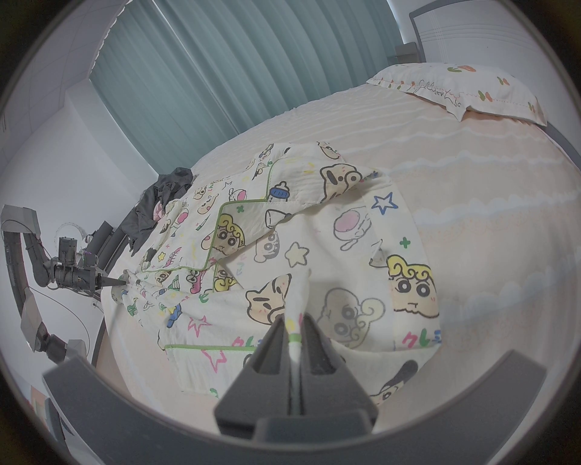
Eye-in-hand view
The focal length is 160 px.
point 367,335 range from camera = 7.9 centimeters
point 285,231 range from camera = 15.4 centimeters
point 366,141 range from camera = 21.8 centimeters
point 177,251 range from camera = 25.2 centimeters
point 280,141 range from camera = 40.9 centimeters
